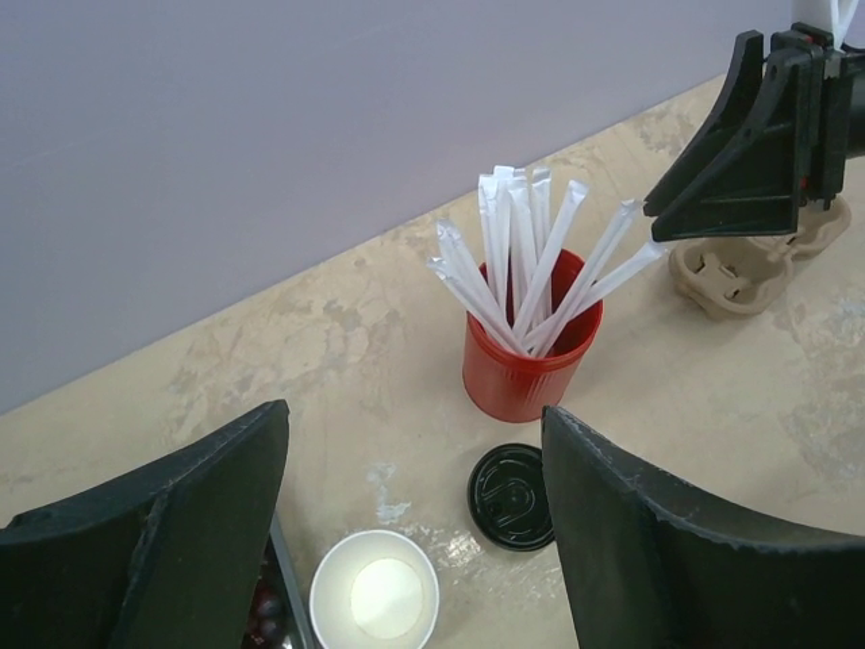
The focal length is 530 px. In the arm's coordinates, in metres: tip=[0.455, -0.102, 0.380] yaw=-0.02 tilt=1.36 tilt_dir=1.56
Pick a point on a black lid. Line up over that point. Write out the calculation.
Black lid: at (508, 507)
Going straight down, the gripper lands at: (446, 560)
Offset right in the image ~ 0.054 m
Offset up in the image ~ 0.039 m
Image right, in the arm's axes = (cos(yaw), sin(yaw)) = (cos(-0.02), sin(-0.02)) = (1.000, -0.020)
Image up, in the arm's axes = (-sin(yaw), cos(yaw)) = (0.020, 1.000)
Move = offset right * image right + offset up * image up = 0.054 * (1.000, -0.020) + 0.039 * (0.020, 1.000) = (0.055, 0.038) m
Target = tip + move = (0.455, -0.102) + (0.055, 0.038) = (0.510, -0.064) m
Distance to move = sqrt(0.055**2 + 0.038**2) = 0.067 m
Lined up already (within 0.02 m)? 0.067 >= 0.02, so no
